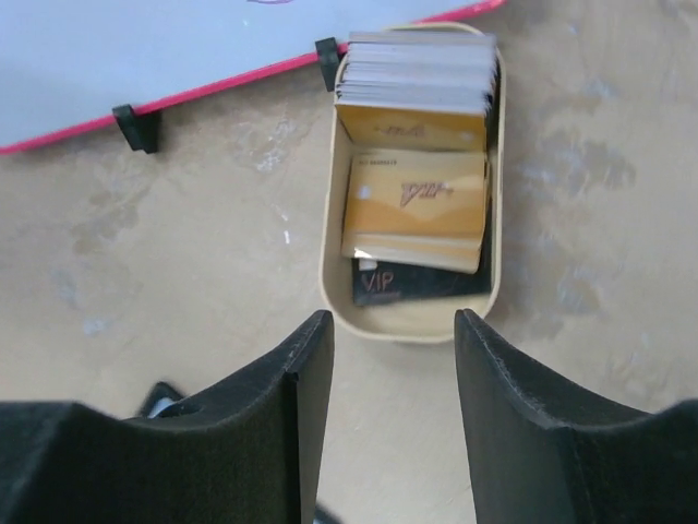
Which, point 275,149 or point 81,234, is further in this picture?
point 81,234

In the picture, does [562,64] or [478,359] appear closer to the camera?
[478,359]

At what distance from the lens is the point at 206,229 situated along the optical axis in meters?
0.349

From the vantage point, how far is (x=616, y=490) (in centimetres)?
4.4

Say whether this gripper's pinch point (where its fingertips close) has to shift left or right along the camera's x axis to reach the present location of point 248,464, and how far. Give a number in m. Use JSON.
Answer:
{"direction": "left", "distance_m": 0.028}

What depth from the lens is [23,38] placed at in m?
0.347

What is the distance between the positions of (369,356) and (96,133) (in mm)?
278

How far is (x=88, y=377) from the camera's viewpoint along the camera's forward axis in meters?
0.355

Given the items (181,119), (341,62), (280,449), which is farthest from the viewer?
(181,119)

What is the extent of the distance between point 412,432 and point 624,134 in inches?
8.95

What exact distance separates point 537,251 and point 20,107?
0.382 metres

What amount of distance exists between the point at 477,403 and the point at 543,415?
0.040m

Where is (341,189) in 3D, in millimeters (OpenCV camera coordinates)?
(-4, -45, 300)

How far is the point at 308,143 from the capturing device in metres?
0.339

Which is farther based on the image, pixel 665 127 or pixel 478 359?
pixel 665 127

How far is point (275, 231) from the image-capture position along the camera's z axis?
0.334 meters

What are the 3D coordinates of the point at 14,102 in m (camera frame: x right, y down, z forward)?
(-0.242, -0.116, 0.371)

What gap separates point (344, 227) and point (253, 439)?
0.780 ft

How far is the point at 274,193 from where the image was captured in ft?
1.113

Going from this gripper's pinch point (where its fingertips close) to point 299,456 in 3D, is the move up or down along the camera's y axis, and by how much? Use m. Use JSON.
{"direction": "down", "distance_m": 0.022}

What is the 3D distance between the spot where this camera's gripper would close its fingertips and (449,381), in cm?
15.5

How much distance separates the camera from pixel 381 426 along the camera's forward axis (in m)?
0.292

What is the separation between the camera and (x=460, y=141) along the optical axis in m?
0.282

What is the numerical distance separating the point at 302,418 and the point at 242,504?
3.4 centimetres

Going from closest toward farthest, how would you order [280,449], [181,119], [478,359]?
[280,449], [478,359], [181,119]

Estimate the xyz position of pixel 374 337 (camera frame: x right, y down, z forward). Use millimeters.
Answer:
(16, 45, 282)

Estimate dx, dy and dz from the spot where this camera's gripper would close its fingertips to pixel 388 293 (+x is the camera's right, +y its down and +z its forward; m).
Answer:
(0.011, 0.002, 0.146)
